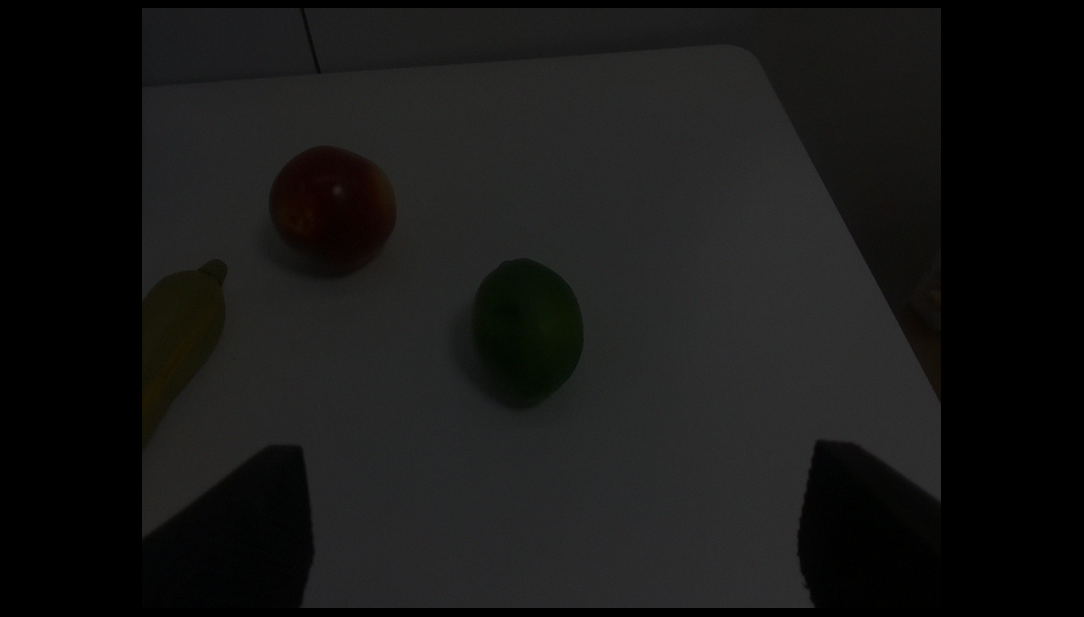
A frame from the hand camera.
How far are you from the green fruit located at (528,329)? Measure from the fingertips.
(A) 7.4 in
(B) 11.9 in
(B)
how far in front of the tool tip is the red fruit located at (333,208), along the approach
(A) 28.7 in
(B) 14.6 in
(B)
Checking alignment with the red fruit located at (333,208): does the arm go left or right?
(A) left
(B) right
(A)
